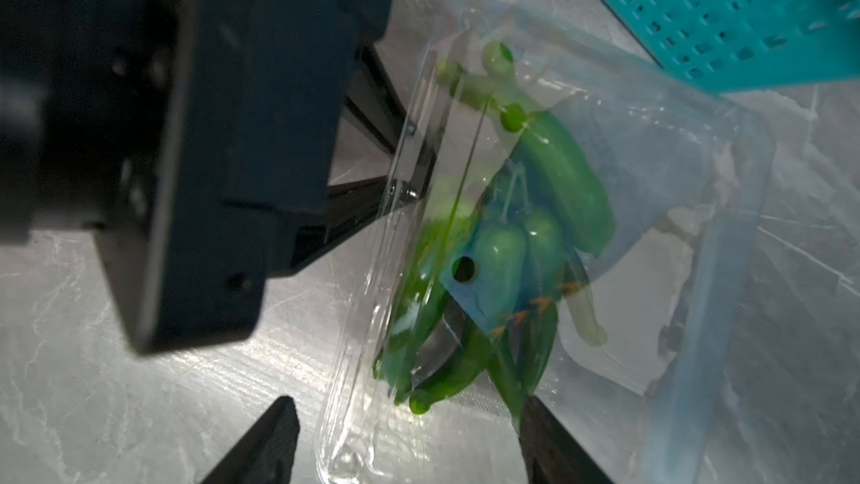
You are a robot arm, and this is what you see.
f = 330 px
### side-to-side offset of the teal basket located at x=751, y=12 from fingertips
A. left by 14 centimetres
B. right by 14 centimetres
B

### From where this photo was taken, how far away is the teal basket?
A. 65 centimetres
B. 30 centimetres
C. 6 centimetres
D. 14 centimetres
D

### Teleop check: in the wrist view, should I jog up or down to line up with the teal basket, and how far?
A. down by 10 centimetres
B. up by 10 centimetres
B

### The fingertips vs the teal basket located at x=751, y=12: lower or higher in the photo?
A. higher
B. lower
B

